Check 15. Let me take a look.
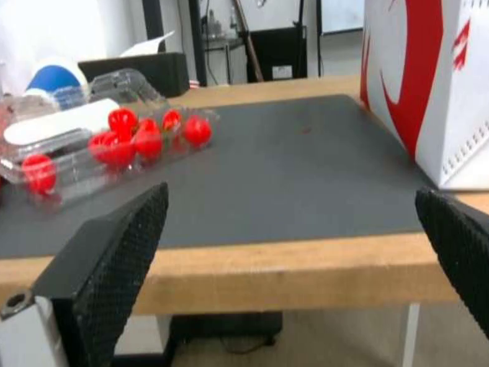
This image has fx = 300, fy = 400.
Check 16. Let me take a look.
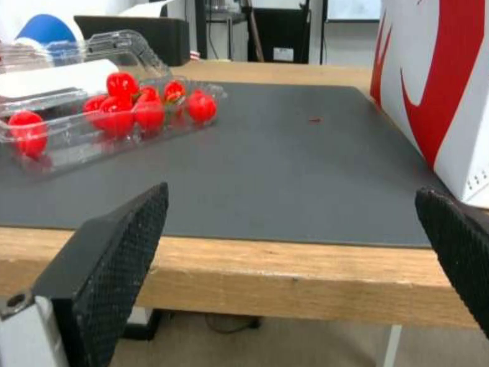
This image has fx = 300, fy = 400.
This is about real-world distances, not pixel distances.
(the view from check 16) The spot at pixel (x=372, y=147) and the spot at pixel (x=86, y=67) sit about 345 millimetres from each other.
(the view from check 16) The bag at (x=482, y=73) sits 173 millimetres from the camera.
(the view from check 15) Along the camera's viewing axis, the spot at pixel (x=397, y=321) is 1161 millimetres out.
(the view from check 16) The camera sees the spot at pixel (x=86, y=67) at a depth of 384 millimetres.
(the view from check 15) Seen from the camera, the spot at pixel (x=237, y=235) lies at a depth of 199 millimetres.
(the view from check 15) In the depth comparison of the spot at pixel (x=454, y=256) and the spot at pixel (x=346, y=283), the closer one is the spot at pixel (x=454, y=256).
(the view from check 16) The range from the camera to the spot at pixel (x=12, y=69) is 340 millimetres.
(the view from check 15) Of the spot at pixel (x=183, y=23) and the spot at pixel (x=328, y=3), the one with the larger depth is the spot at pixel (x=328, y=3).
